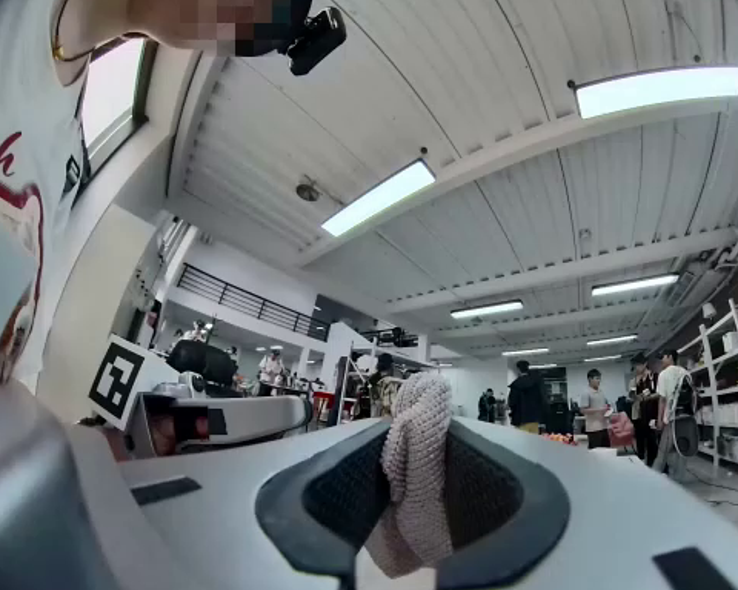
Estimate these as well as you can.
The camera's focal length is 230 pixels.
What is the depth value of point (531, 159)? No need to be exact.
about 1.44 m
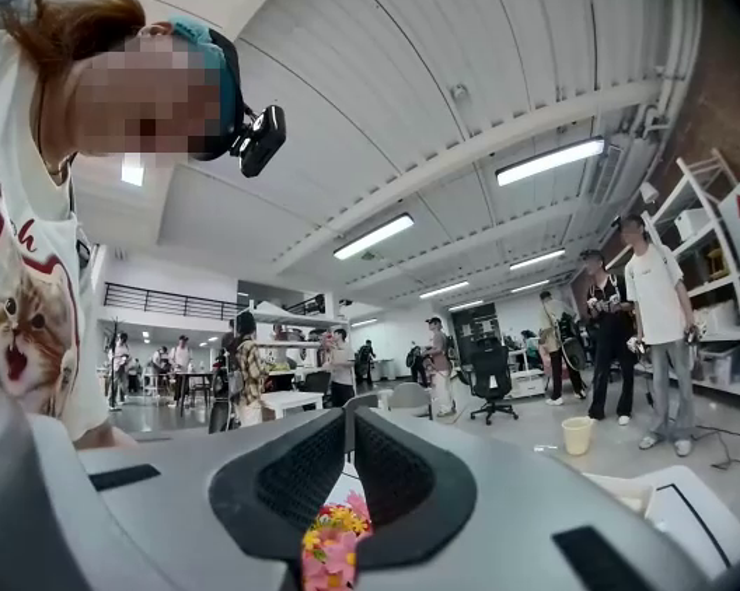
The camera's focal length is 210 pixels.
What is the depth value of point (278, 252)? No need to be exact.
about 3.34 m
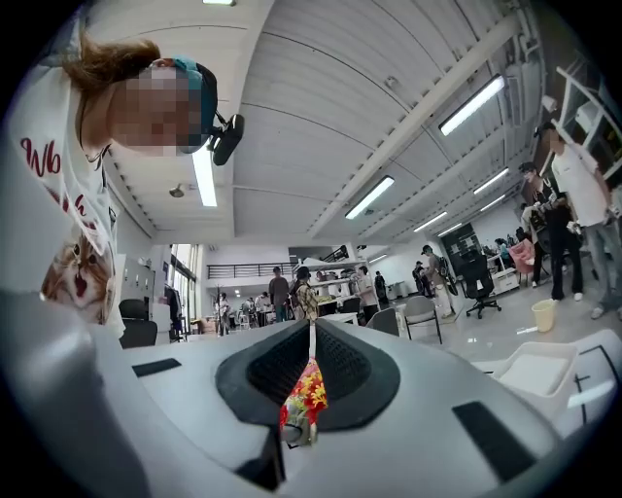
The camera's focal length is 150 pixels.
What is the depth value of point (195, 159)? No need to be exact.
about 1.15 m
